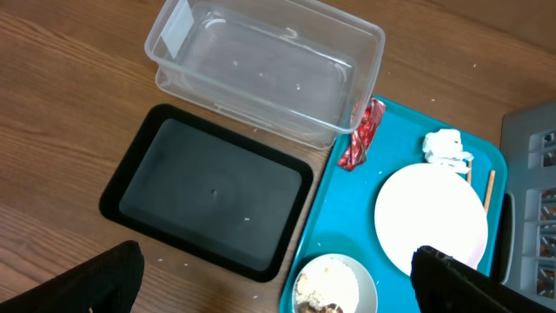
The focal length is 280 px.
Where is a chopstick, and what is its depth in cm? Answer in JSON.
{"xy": [493, 172], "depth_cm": 49.7}
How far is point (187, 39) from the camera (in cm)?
47.5
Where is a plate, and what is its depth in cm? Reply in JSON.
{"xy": [429, 209], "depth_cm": 46.9}
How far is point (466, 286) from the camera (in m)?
0.07
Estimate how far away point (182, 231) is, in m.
0.42
